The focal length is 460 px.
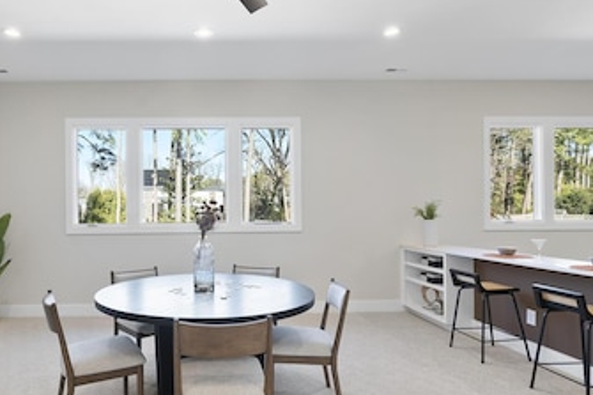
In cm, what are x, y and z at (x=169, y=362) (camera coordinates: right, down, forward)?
(-75, 96, 253)

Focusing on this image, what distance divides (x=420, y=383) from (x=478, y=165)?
11.4 ft

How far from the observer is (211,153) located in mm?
5532

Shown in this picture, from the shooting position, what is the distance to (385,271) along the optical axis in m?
5.85

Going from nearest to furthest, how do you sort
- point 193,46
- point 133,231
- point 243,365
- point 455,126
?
point 243,365 → point 193,46 → point 133,231 → point 455,126

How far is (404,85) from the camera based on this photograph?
6029mm

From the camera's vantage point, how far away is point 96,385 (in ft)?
9.89

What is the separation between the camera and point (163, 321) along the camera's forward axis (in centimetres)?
218

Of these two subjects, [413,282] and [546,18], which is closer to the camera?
[546,18]

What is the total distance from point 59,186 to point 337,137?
3.42 meters

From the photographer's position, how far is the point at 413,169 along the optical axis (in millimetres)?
6014

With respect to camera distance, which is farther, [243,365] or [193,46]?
[193,46]

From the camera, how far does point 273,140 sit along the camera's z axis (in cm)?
570

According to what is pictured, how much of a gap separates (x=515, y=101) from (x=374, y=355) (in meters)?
3.91

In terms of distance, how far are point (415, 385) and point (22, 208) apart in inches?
178

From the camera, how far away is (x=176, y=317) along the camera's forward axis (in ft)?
7.10

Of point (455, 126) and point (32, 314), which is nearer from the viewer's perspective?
point (32, 314)

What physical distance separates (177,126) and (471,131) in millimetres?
3611

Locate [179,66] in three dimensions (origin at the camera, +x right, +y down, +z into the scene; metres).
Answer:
(-1.28, -1.41, 4.83)

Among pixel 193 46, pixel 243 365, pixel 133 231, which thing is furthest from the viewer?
pixel 133 231

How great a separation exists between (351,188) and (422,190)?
879 millimetres

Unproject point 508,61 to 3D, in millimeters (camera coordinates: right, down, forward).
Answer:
(2147, -1417, 5392)

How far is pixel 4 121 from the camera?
4930mm
